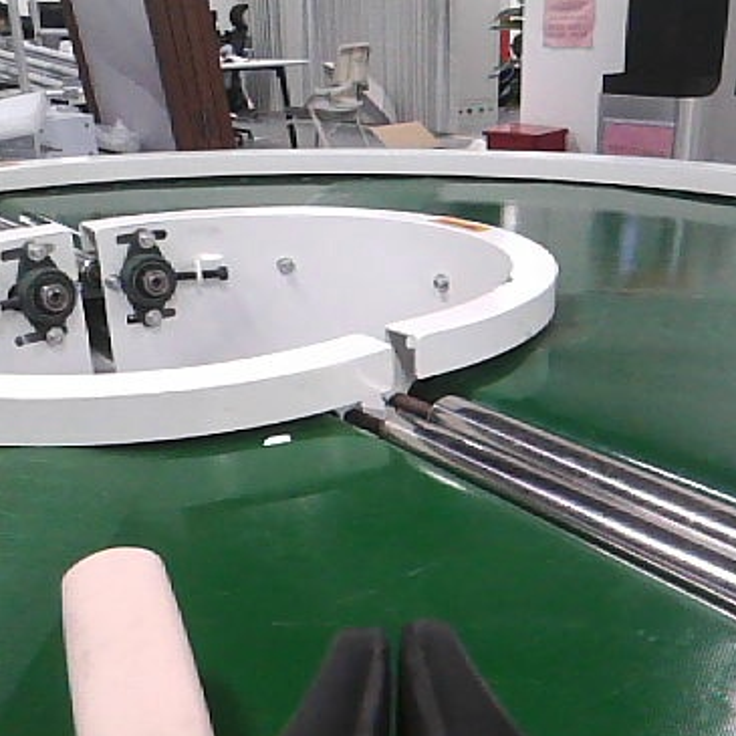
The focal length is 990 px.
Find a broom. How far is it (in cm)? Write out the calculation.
Location: (138, 704)
Opposite edges: (76, 730), (206, 703)
Span in the image = √((206 − 76)² + (730 − 703)²) = 133 px
Real span ≈ 3.9 cm
Depth = focal length × real span / span in the image = 990 × 3.9 / 133 = 29.0 cm
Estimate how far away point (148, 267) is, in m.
1.081
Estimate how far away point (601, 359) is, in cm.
76.1
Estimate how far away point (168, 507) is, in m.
0.537
